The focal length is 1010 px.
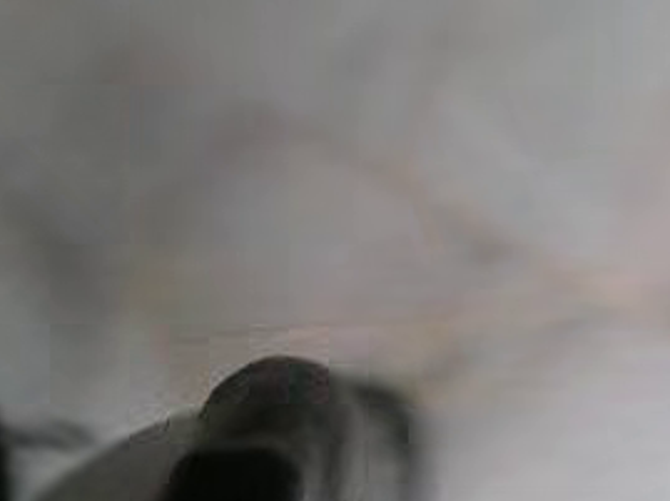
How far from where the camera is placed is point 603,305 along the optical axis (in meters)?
0.604

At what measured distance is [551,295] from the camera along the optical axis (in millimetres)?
609

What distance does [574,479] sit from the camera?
0.600 meters

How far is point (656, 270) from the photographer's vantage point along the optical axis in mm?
601

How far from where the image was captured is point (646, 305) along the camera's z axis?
600 millimetres

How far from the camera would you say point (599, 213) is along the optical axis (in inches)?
23.93

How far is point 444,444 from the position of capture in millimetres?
614
